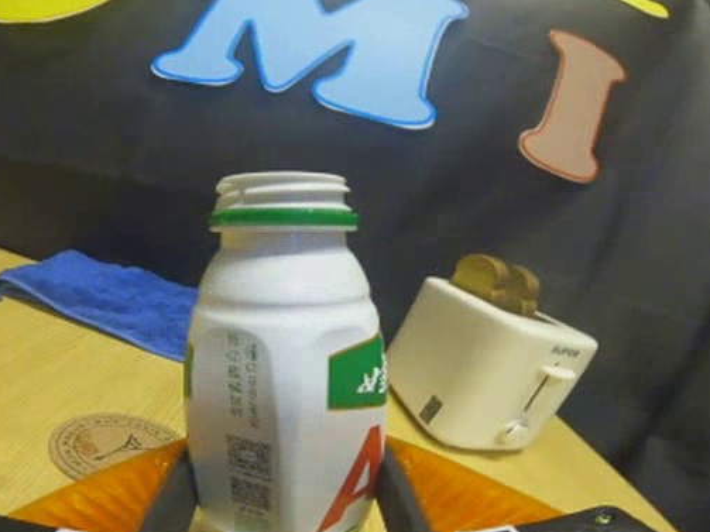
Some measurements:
Question: Distance of the spot at x=371, y=165 from the lens? Give it in inches.
Answer: 22.3

Question: What is the depth value of the spot at x=271, y=82? Give it in inches.
Answer: 21.0

Question: Which of the spot at x=569, y=359 and the spot at x=357, y=154 is the camera farther from?
Answer: spot at x=357, y=154

Question: how far away is the spot at x=371, y=381 from the camera in this shot
Give it in inches.
Answer: 4.6

Question: how far apart the spot at x=476, y=421 and the spot at x=271, y=82
Give it in inches.
Answer: 19.1

Question: What distance is the spot at x=288, y=6 from the camera at? Give it in inches.
Answer: 20.5

Question: Quick one: depth of the spot at x=476, y=421? Give it in inches.
Answer: 14.7

